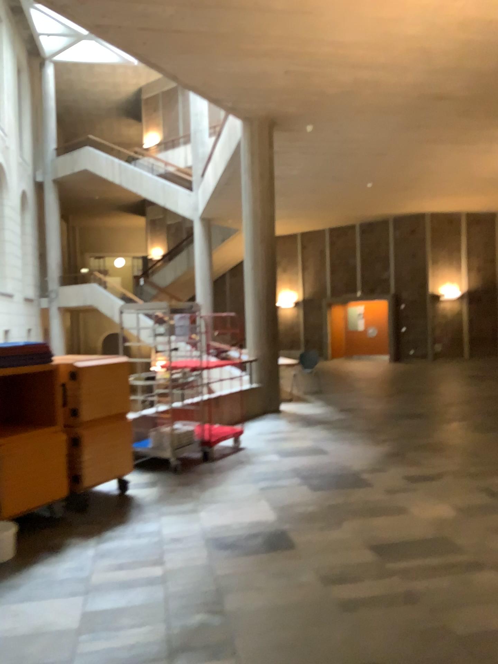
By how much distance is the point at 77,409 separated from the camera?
4562 mm

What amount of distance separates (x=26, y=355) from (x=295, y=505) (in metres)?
2.49

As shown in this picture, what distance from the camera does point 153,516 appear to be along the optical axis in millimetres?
4418

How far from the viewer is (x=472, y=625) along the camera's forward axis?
2752 mm

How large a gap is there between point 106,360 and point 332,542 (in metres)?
2.39

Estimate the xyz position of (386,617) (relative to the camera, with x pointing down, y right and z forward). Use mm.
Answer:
(1494, 710, 2844)

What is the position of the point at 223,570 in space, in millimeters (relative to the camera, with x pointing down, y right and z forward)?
(1513, -170, 3438)

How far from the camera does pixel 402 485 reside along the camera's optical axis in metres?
4.88

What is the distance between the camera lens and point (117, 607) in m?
3.02

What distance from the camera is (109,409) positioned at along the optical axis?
4852mm

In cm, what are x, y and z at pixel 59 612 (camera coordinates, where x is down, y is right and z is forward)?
(154, -104, 298)

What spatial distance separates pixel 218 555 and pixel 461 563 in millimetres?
1566

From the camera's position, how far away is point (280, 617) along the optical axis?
2877 mm

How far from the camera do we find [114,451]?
4895 millimetres

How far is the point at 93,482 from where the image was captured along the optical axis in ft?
15.3
